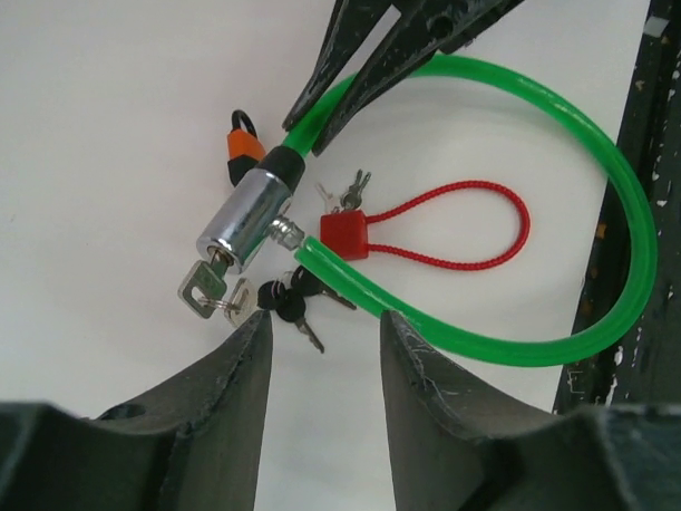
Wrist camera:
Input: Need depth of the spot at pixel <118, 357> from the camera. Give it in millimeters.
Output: 400 mm
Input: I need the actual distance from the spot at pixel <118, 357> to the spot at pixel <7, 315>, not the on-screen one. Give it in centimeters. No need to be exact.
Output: 15 cm
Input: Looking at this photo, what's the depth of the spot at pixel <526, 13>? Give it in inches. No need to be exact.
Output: 13 in
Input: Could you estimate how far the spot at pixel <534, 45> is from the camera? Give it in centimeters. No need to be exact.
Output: 34 cm
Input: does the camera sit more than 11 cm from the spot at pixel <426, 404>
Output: no
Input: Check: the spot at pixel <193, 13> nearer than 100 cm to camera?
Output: yes
